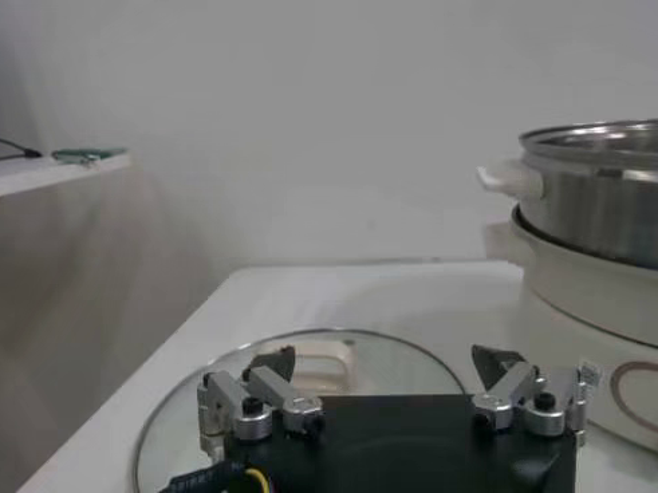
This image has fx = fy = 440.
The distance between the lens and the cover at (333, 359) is 36.7 cm.
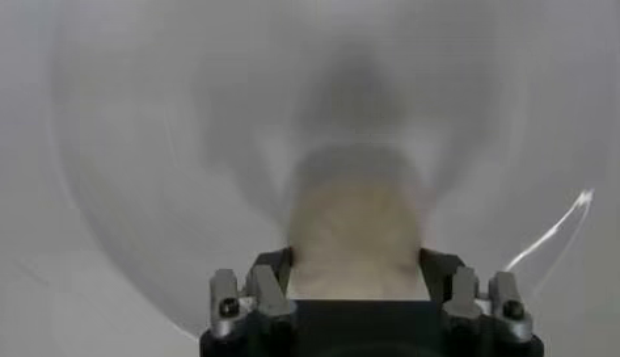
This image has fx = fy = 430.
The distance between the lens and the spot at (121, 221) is 23.5 cm.
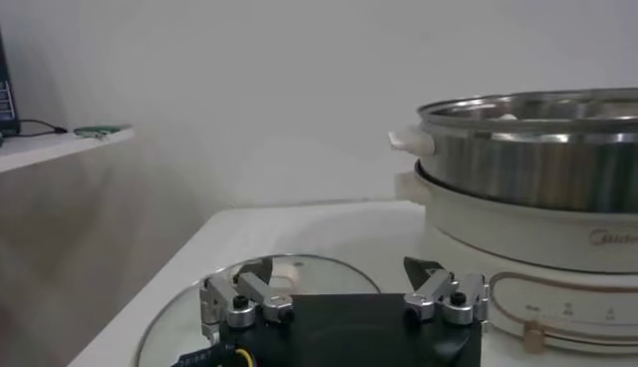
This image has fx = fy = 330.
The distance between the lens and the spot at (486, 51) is 61.9 cm.
